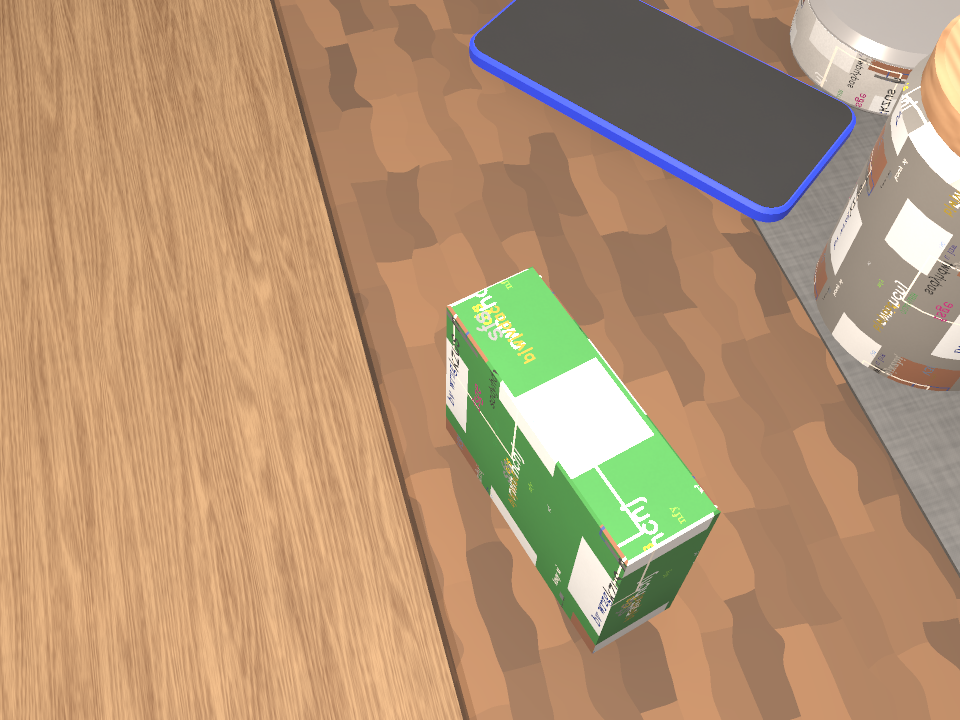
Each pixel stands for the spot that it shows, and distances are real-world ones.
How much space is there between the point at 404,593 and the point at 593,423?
2.673ft

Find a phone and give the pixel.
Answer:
(670,97)

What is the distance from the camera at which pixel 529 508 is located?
1.054 ft

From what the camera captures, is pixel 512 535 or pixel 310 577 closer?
pixel 512 535

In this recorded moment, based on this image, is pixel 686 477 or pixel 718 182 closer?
pixel 686 477

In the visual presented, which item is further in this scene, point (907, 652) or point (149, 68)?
point (149, 68)

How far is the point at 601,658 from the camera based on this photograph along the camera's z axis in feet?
1.081

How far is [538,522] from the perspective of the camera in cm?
31.9

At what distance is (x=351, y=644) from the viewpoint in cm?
103.6

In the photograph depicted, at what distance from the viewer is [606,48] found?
46.3cm

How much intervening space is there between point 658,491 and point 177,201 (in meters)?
1.158

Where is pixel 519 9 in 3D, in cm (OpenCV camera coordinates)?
(1.8, -15.7, 47.5)

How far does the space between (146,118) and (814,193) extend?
3.795 ft

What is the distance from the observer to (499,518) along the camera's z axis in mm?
353

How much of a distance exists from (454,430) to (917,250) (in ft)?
0.523

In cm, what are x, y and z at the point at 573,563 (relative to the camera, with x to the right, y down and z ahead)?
(2.7, 5.9, 30.6)

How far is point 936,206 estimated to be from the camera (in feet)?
1.035

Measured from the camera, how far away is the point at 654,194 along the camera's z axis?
432 millimetres
